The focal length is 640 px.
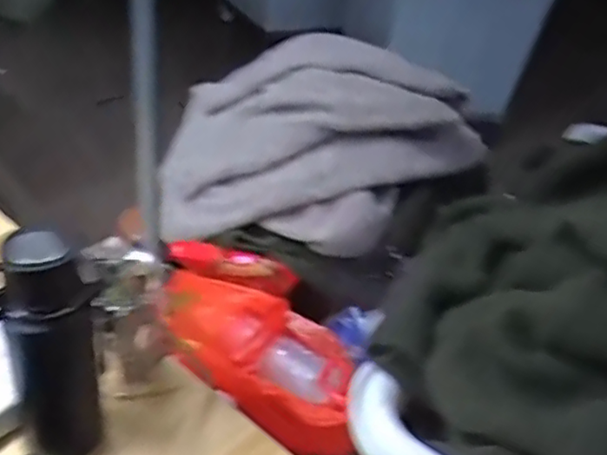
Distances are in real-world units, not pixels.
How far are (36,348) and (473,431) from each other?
1.211 feet

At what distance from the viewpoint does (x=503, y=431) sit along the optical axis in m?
0.47

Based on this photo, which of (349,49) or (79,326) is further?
(349,49)

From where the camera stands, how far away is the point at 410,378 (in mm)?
570

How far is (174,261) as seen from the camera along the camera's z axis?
0.93m

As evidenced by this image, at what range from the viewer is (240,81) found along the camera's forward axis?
1.04 m

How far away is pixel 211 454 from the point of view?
0.64 meters

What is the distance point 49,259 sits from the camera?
516 millimetres

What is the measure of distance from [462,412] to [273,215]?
530mm

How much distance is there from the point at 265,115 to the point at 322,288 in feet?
0.95

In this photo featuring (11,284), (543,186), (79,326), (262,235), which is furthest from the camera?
(262,235)

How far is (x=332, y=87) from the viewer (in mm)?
1014

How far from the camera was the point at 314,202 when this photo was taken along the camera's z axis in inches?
37.38

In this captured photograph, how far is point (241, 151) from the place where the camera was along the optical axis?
1049 millimetres

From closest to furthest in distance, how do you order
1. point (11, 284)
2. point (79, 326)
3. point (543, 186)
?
point (11, 284) < point (79, 326) < point (543, 186)

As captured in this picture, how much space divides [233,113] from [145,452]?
583 millimetres

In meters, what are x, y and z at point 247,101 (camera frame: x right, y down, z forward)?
(-0.092, -0.206, 1.033)

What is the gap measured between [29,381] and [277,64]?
2.110 feet

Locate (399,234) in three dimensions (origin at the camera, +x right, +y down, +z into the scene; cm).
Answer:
(14.8, 1.0, 98.7)

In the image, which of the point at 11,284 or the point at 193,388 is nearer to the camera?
the point at 11,284

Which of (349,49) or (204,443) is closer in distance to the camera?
(204,443)

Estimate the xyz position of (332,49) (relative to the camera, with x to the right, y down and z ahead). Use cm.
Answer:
(4.7, -29.1, 104.5)

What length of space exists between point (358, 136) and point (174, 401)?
1.550 ft
